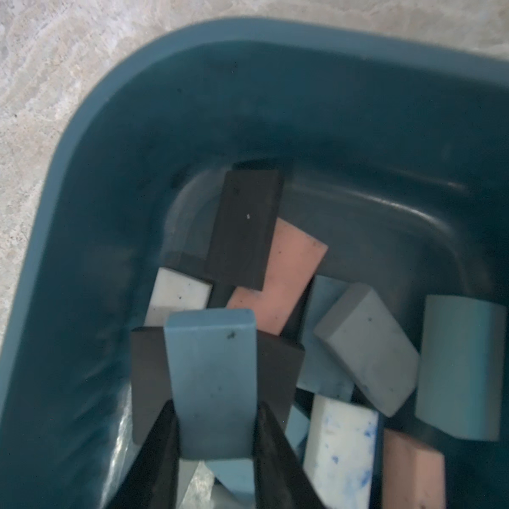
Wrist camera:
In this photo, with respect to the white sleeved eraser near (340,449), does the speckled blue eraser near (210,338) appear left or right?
Left.
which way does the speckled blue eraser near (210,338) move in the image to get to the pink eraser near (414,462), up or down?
Down.
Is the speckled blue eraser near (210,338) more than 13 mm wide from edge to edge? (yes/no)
Yes.
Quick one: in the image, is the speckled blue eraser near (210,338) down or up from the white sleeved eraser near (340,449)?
Up.
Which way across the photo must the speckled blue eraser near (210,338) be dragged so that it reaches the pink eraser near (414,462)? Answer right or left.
Right.
